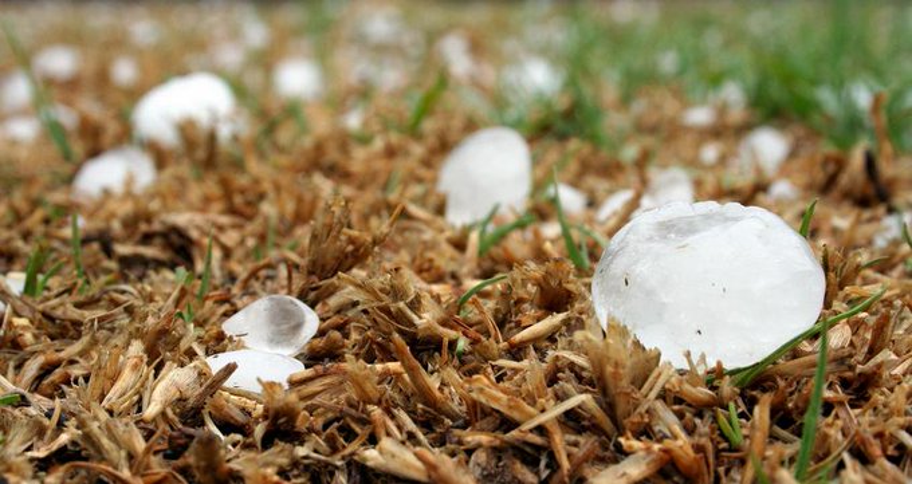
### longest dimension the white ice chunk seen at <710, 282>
3.1 cm.

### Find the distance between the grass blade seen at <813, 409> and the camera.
17.2 cm.

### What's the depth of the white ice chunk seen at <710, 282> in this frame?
18.6 cm.

